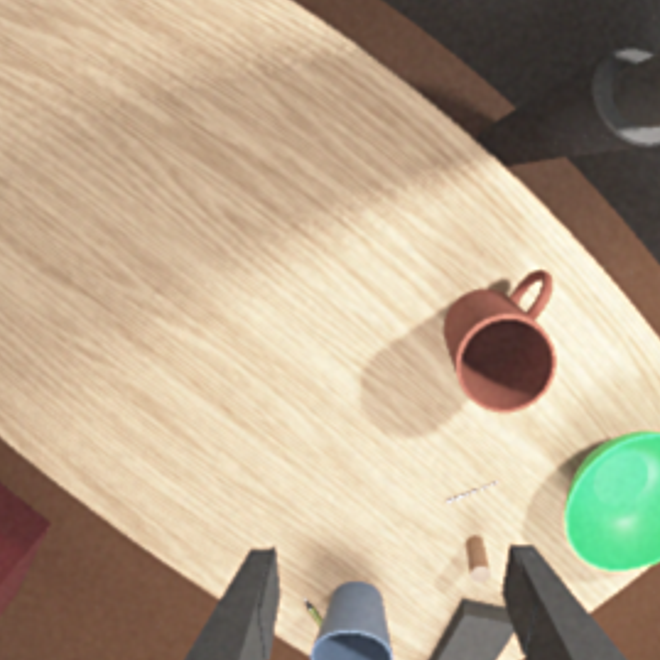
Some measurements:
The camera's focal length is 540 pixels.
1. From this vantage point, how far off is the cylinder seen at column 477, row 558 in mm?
495 mm
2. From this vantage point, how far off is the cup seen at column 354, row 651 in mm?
531 mm
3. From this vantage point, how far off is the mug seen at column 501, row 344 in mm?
476 mm
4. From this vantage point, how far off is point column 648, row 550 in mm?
466 mm
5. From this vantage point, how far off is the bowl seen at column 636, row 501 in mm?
496 mm
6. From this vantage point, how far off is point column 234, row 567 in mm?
577 mm
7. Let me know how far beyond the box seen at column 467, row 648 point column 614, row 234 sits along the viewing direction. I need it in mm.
498 mm
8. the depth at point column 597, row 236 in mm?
1045 mm
